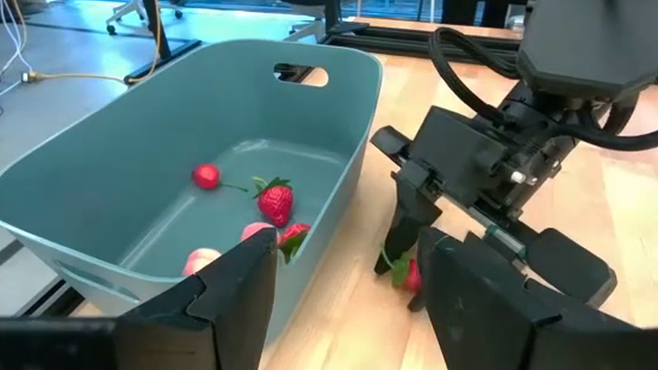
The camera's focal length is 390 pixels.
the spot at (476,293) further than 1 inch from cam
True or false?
true
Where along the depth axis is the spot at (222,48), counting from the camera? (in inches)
Estimated at 15.0 inches.
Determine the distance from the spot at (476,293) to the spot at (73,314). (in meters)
Around 0.314 meters.
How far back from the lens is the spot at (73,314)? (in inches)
Around 11.1 inches.
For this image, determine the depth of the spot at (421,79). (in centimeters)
Depth: 57.3 centimeters.
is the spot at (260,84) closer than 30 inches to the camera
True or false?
true
